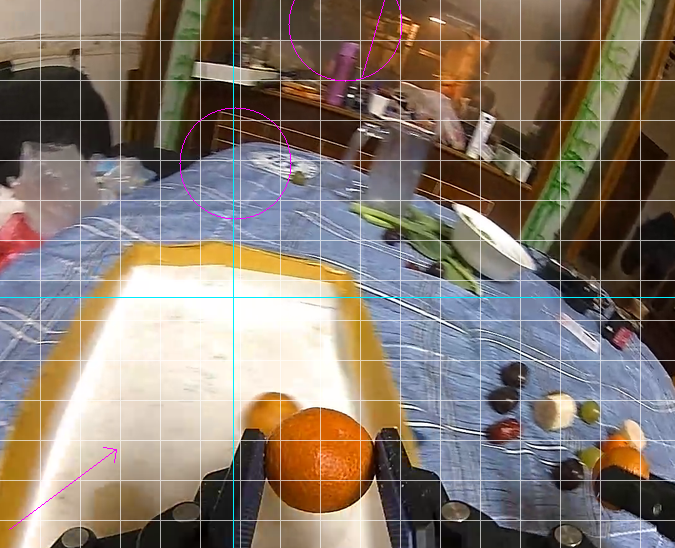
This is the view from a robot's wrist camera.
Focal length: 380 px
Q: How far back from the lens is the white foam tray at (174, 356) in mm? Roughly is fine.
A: From the lens, the white foam tray at (174, 356) is about 235 mm away.
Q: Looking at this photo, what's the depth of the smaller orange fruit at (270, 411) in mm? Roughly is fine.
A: The smaller orange fruit at (270, 411) has a depth from the camera of 193 mm.
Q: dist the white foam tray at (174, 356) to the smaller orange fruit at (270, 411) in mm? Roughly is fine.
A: The actual distance between the white foam tray at (174, 356) and the smaller orange fruit at (270, 411) is close to 87 mm.
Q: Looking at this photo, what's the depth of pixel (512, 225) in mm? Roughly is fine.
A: The estimated depth of pixel (512, 225) from the camera is 1237 mm.
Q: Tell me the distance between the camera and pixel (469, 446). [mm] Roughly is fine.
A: Seen from the camera, pixel (469, 446) lies at a depth of 234 mm.
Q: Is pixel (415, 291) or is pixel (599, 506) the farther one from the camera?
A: Of the pair pixel (415, 291) and pixel (599, 506), the one farther out is pixel (415, 291).
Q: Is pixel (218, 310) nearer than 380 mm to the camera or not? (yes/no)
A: yes
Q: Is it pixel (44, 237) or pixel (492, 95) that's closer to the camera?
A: Of pixel (44, 237) and pixel (492, 95), nearest the camera position is pixel (44, 237).
